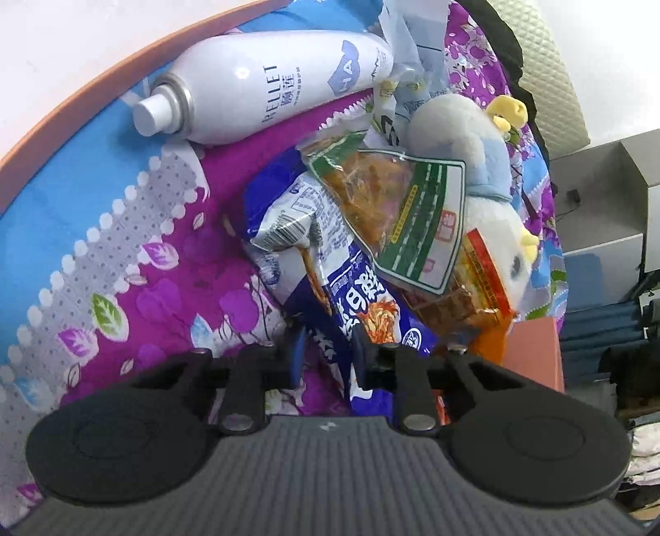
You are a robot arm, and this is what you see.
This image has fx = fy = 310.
**If I'm looking through this camera, how far away is the plush toy seen at (487,173) (m)?**
Approximately 0.235 m.

**Checking: how far is the point at (148,58) from my camera right now (m)?**
Approximately 0.101 m.

**Next: the white spray can seen at (268,83) or the point at (98,306), which is closer to the camera?**
The point at (98,306).

**the depth at the flowered bedsheet seen at (136,256) (m)?**
Approximately 0.116 m.

**So is the point at (439,12) further from the camera than 0.5 m, would you say? Answer yes or no.**
No.

**Work out how far the point at (187,201) is from the camera's viewpoint. [m]**
Approximately 0.135 m.

